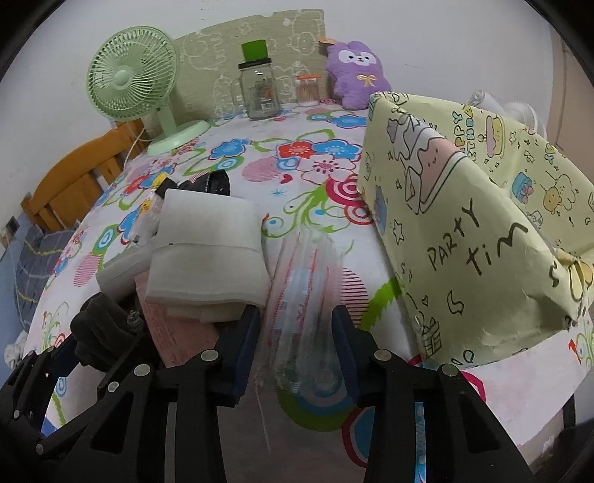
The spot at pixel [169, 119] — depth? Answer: 415 mm
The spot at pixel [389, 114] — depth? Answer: 97 mm
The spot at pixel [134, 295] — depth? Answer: 135 mm
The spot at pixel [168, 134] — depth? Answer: 434 mm
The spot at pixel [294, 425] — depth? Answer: 94 mm
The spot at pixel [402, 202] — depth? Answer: 105 mm
